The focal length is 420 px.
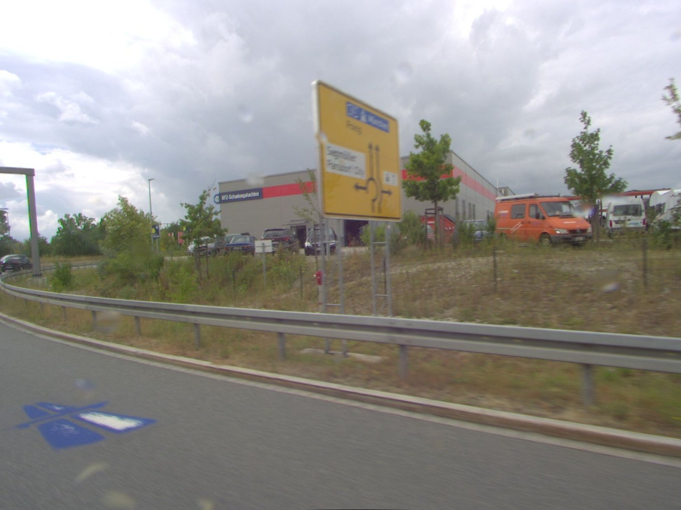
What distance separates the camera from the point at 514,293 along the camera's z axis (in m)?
8.32

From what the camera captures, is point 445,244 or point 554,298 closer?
point 554,298

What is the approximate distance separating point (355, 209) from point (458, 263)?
7.16 meters

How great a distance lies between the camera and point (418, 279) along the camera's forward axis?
12135mm

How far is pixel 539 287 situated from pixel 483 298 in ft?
4.34

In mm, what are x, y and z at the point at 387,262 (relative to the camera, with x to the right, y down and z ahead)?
(1810, 293, 15927)

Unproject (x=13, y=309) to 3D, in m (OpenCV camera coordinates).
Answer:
(-9.78, 1.58, 12.92)

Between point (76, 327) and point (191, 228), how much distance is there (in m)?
13.7

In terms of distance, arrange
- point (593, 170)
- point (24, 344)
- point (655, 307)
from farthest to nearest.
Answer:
1. point (593, 170)
2. point (24, 344)
3. point (655, 307)

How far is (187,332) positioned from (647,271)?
31.4 ft

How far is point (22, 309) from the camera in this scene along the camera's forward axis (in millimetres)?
12582

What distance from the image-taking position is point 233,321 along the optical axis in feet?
21.9

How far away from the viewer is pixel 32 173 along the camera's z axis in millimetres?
27890

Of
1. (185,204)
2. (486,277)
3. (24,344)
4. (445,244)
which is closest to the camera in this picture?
(24,344)

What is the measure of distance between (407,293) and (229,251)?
1522 cm

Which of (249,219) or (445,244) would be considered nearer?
(445,244)

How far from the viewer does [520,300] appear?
9008mm

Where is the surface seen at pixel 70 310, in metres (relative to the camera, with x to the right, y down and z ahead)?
(-6.82, 1.33, 10.80)

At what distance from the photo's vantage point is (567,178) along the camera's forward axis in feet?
65.6

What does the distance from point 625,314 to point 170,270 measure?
22583 mm

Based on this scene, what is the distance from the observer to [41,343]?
8.55 metres

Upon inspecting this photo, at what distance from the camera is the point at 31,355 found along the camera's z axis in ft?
23.9

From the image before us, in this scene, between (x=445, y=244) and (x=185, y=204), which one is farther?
(x=185, y=204)
